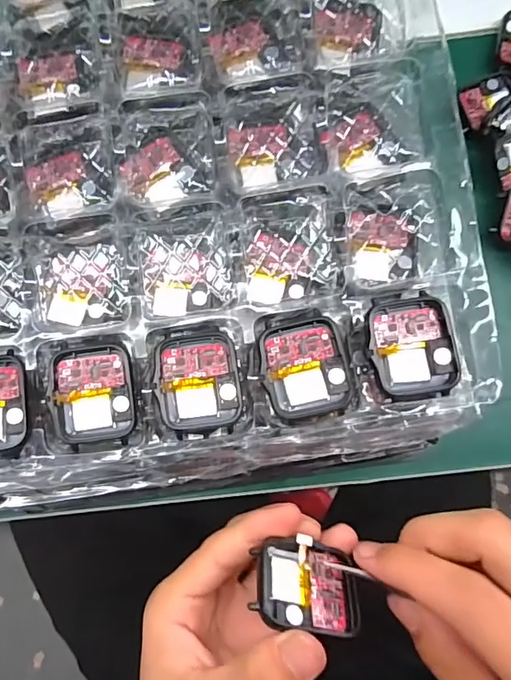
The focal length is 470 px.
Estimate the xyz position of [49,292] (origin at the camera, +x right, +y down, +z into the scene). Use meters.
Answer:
(-0.100, -0.023, 0.215)

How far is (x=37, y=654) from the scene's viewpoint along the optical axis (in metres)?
0.869

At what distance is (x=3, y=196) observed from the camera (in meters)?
0.217

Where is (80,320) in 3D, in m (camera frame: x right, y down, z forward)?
(-0.088, -0.009, 0.222)

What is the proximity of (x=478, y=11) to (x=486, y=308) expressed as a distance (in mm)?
268

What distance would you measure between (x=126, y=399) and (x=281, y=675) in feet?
0.413

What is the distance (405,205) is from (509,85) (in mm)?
179

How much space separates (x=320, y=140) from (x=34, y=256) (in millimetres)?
150

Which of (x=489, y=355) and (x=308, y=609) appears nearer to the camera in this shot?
(x=308, y=609)

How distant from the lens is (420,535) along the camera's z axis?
7.84 inches

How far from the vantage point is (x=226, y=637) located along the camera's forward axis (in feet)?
0.745

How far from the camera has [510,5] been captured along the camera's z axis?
359mm

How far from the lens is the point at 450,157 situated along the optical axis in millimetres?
227

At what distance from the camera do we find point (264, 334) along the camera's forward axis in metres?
0.217

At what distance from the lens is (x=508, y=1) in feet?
1.179

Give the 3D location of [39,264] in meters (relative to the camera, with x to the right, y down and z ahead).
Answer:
(-0.105, -0.036, 0.215)

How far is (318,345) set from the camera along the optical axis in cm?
21.9

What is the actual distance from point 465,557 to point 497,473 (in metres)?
0.976

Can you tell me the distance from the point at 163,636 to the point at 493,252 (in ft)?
0.978

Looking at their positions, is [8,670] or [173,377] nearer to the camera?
[173,377]

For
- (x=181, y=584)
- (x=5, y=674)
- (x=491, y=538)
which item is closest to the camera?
(x=491, y=538)

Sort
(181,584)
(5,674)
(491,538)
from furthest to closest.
(5,674) → (181,584) → (491,538)

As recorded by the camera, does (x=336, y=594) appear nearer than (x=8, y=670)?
Yes
